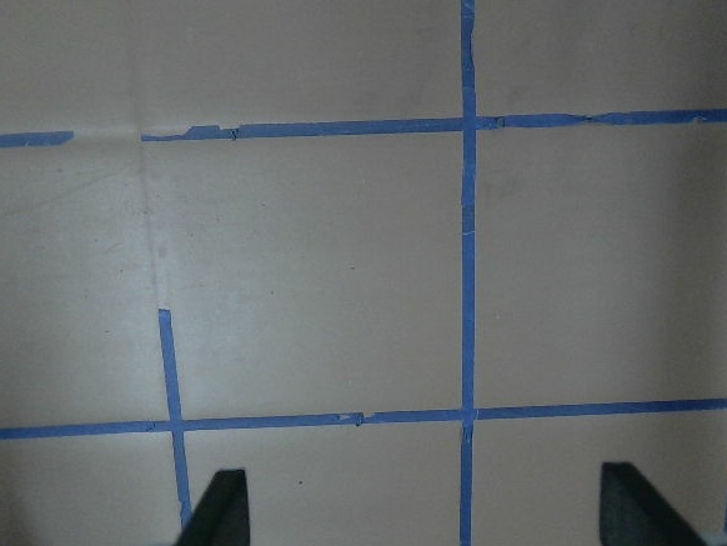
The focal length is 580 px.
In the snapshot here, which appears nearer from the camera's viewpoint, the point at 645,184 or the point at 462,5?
the point at 462,5

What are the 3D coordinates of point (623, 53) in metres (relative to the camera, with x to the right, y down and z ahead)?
(0.197, -0.166, 0.433)

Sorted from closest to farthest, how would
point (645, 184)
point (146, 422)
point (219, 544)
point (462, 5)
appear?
point (219, 544) → point (462, 5) → point (645, 184) → point (146, 422)

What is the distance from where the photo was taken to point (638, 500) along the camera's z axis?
123mm

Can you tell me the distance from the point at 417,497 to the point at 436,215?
25.0 centimetres

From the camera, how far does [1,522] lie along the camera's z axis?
1.697 ft

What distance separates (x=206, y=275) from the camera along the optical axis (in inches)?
18.49

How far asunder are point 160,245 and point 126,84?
0.124 meters

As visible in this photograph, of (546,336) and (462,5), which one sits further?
(546,336)

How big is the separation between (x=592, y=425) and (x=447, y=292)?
174mm

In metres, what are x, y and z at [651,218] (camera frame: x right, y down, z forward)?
(0.230, -0.044, 0.459)

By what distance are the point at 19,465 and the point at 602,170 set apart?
54.5cm

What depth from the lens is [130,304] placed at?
475mm

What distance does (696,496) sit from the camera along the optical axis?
20.14 inches

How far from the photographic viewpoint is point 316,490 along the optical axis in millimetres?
510

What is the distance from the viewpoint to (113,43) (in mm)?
433

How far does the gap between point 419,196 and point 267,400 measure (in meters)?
0.212

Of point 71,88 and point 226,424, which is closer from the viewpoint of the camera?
point 71,88

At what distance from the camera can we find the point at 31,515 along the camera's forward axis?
51.6 centimetres

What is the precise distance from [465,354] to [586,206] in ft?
0.505

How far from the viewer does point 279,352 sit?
0.483 m

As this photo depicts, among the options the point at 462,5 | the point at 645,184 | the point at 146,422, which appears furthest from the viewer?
the point at 146,422

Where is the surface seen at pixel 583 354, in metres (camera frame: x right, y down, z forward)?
(0.185, 0.068, 0.484)
